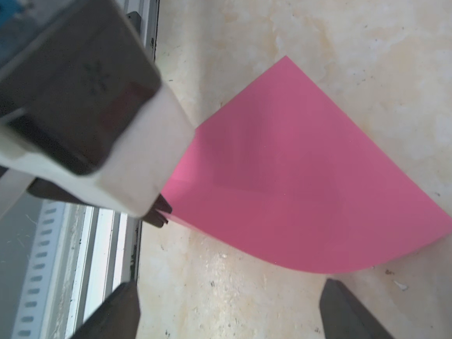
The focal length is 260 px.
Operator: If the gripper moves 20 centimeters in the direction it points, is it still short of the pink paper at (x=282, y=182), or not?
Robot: no
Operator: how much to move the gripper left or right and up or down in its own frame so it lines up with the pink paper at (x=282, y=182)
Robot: 4.1 centimeters right, 4.3 centimeters down
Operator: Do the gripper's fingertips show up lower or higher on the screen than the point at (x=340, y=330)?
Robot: higher
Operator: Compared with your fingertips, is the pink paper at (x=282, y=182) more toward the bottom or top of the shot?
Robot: top
